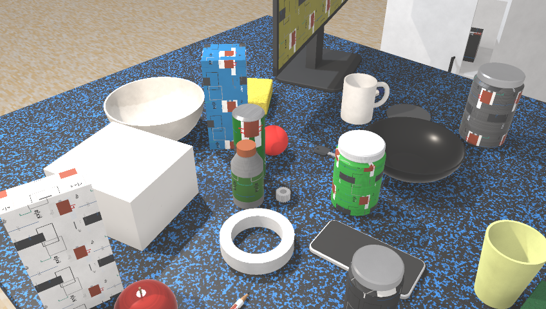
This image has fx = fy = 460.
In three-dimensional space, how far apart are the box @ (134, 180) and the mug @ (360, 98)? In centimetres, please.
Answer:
48.0
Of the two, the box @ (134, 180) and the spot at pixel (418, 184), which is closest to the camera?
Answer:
box @ (134, 180)
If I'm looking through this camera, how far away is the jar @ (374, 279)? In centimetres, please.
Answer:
51.2
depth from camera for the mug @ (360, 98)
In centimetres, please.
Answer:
91.1
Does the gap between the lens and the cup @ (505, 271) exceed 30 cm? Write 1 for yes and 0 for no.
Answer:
1
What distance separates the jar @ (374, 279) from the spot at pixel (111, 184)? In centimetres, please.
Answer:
37.8
